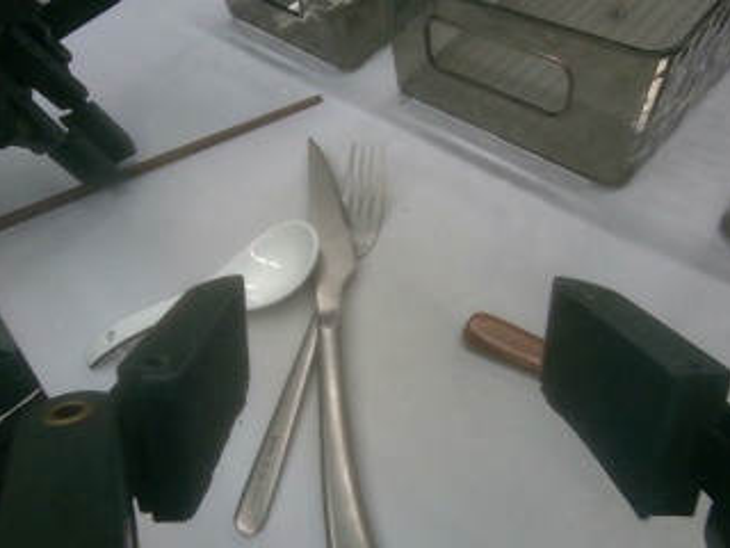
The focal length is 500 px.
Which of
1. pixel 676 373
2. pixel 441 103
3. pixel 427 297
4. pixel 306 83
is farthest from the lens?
pixel 306 83

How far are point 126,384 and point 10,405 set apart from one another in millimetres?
378

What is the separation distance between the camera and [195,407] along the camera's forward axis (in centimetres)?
7.1

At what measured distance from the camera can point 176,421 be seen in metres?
0.067

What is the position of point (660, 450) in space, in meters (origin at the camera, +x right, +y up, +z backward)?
(0.041, -0.025, -0.070)

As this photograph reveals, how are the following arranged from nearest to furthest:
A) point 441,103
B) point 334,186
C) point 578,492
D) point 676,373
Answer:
1. point 676,373
2. point 578,492
3. point 334,186
4. point 441,103

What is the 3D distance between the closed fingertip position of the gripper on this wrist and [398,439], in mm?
110

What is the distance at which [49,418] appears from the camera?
6.3 centimetres

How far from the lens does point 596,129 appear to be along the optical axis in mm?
227

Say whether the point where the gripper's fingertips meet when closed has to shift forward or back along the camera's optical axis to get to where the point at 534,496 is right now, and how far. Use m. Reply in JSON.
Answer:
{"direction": "forward", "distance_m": 0.072}

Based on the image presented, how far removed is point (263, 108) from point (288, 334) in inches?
6.88

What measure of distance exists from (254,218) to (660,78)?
0.672 ft

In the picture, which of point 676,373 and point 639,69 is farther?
point 639,69

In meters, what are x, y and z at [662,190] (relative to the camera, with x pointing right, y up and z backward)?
(0.145, 0.041, -0.245)

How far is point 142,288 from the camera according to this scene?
270 mm

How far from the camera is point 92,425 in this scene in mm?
62

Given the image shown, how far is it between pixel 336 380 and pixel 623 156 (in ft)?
0.548

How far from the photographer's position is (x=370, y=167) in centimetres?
28.8

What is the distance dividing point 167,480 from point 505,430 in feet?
0.518

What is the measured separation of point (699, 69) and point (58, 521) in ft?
0.934

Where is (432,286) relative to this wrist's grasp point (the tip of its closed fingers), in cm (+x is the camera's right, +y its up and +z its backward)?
(2.6, 0.1, -12.7)

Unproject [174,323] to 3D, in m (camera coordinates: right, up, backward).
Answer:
(-0.031, -0.008, -0.080)

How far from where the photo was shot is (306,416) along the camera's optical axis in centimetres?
21.5

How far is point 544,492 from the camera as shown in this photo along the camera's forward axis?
18.5 cm

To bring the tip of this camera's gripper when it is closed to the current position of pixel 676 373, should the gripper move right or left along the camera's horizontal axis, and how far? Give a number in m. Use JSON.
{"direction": "right", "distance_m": 0.036}

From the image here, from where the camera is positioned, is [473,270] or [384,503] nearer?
[384,503]

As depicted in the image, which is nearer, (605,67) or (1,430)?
(605,67)
